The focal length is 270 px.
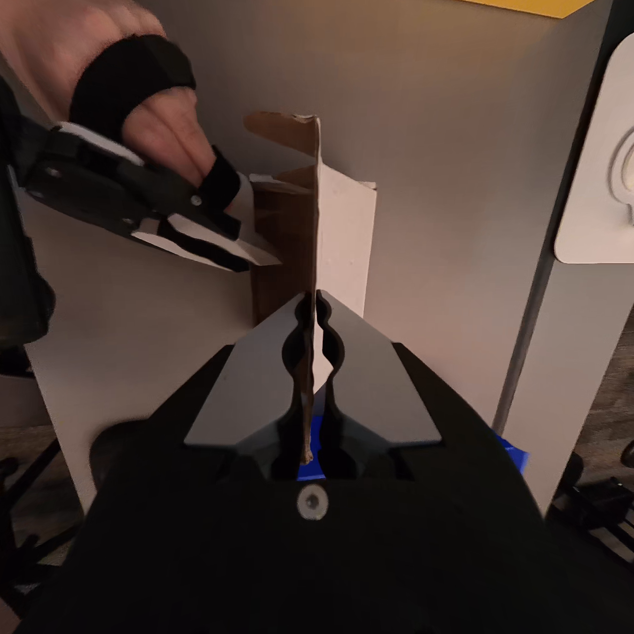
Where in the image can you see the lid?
[315,205]

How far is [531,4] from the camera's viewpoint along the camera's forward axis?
23.4cm

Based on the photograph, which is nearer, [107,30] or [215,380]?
[215,380]

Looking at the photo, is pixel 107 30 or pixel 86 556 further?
pixel 107 30

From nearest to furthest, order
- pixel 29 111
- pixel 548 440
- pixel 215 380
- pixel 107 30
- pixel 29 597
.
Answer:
pixel 215 380 < pixel 107 30 < pixel 29 111 < pixel 548 440 < pixel 29 597

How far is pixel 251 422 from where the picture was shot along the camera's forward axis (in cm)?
6.9

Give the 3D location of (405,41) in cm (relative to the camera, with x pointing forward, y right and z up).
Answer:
(23.7, 7.9, 24.6)

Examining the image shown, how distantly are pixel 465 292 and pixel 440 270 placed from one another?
1.84 inches

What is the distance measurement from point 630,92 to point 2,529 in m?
1.905

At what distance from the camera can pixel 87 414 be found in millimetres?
301

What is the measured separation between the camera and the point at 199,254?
22.3 cm

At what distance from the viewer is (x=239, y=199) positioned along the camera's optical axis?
19.6 cm

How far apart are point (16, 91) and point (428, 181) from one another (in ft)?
1.182

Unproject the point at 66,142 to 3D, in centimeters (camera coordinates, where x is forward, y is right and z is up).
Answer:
(11.7, -11.1, 7.7)

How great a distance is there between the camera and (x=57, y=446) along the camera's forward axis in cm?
68.4

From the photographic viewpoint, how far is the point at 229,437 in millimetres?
65

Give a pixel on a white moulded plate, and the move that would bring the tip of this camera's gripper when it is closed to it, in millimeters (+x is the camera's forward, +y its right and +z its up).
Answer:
(600, 171), offset (150, 324, 152)

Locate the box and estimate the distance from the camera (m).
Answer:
(346,240), 0.177 m

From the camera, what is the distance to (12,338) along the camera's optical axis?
0.117 metres

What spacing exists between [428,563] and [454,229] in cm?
32.5
